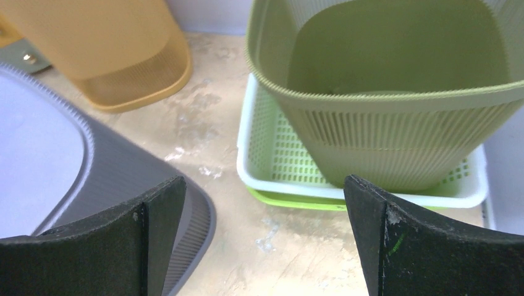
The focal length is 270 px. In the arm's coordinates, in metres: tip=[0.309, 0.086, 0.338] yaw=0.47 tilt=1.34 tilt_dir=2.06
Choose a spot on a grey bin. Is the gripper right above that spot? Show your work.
Grey bin: at (88, 169)
Where the gripper would land: (282, 244)
Offset right in the picture ≈ -0.135 m
Offset up in the picture ≈ 0.024 m
Picture right, in the arm's axes = (cos(yaw), sin(yaw)) = (cos(0.47), sin(0.47)) = (0.892, 0.453)
Picture up, in the arm's axes = (-sin(yaw), cos(yaw)) = (-0.453, 0.892)
Move = offset right × picture right + offset up × picture up = -0.135 × (0.892, 0.453) + 0.024 × (-0.453, 0.892) = (-0.131, -0.040) m
New position = tip + move = (0.309, 0.086) + (-0.131, -0.040) = (0.178, 0.046) m
Length of the move = √((-0.131)² + (-0.040)²) = 0.137 m
Lined up (within 0.02 m)? 0.137 ≥ 0.02, so no
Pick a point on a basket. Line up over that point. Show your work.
Basket: at (341, 52)
Where the gripper would land: (282, 244)
Offset right in the picture ≈ 0.101 m
Offset up in the picture ≈ 0.255 m
Picture right, in the arm's axes = (cos(yaw), sin(yaw)) = (cos(0.47), sin(0.47)) = (0.892, 0.453)
Picture up, in the arm's axes = (-sin(yaw), cos(yaw)) = (-0.453, 0.892)
Move = offset right × picture right + offset up × picture up = 0.101 × (0.892, 0.453) + 0.255 × (-0.453, 0.892) = (-0.025, 0.273) m
New position = tip + move = (0.309, 0.086) + (-0.025, 0.273) = (0.284, 0.359) m
Length of the move = √((-0.025)² + 0.273²) = 0.274 m
Already lined up (within 0.02 m)? 0.274 ≥ 0.02, so no
